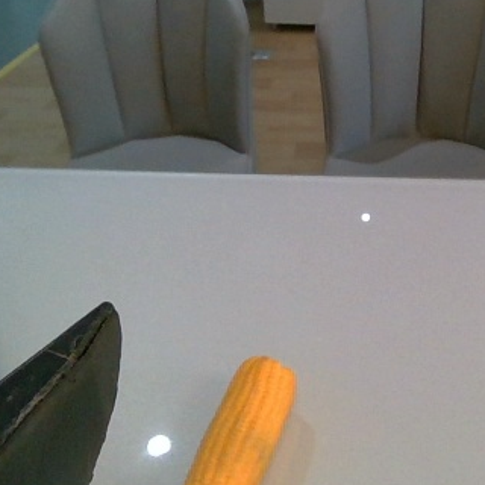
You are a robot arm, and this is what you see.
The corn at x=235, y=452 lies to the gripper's left.
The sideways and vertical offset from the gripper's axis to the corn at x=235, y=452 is 6.5 cm to the left and 28.7 cm down.
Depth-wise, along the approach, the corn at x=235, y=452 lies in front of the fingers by 19.0 cm.
